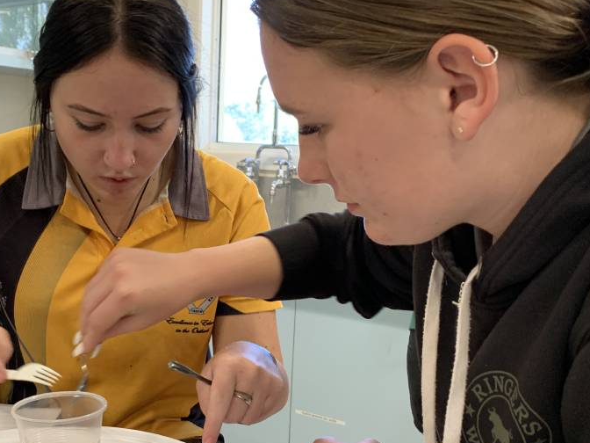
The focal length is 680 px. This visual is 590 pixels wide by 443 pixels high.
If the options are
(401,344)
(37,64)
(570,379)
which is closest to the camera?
(570,379)

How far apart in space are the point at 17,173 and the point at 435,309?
2.77ft

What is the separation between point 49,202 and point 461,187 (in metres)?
0.84

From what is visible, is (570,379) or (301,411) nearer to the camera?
(570,379)

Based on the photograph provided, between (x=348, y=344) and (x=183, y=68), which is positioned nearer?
(x=183, y=68)

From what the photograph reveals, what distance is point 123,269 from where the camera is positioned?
95 cm

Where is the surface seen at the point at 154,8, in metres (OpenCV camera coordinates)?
(-0.24, -0.36, 1.14)

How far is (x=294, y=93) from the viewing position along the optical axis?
67 centimetres

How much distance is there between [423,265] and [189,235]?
541mm

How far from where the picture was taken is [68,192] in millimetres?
1246

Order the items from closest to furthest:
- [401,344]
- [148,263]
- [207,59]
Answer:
[148,263], [401,344], [207,59]

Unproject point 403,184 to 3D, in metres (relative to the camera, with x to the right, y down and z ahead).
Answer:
(0.10, -0.03, 0.65)

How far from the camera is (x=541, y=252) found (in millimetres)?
601

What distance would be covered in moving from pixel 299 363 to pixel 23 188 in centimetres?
134

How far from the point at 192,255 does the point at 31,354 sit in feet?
1.45

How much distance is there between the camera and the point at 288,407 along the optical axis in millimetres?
2365

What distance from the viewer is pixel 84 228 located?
1253mm

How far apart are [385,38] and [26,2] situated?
3.00 meters

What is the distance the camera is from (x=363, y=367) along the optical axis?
7.24 feet

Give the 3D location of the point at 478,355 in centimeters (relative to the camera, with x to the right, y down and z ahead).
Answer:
(17, 13, 66)

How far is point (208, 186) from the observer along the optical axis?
4.38ft

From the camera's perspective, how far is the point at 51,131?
1271 millimetres

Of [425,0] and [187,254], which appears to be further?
[187,254]
